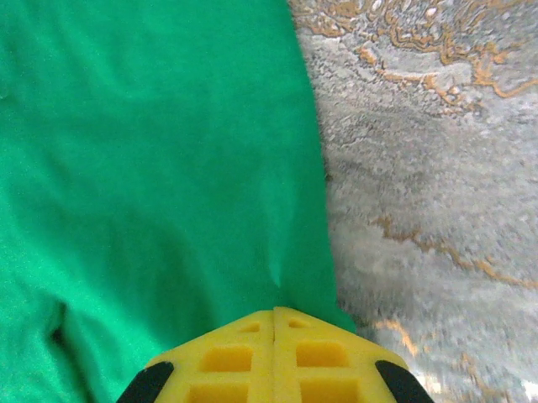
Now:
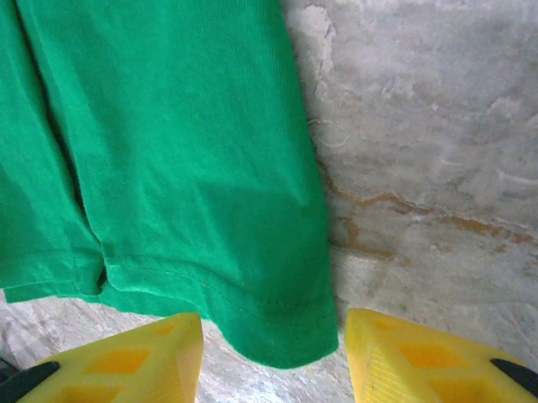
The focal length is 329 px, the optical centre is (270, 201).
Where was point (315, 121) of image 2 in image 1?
moved
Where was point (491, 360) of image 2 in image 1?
on the gripper
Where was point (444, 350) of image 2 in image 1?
on the gripper
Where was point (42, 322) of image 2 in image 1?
out of view
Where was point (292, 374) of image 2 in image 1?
out of view
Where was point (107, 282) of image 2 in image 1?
out of view
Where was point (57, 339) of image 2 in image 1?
out of view
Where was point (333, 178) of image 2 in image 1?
moved
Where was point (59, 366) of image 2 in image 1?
on the gripper
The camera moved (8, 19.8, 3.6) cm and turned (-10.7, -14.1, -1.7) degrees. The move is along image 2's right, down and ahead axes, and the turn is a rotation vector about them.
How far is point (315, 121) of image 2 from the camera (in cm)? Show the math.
Same point in image 1: it moved, so can't triangulate
Depth by eye ~ 9.3 cm
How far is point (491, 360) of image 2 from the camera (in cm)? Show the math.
Same point in image 1: it moves with the camera, so can't triangulate
Depth by eye ~ 6.2 cm
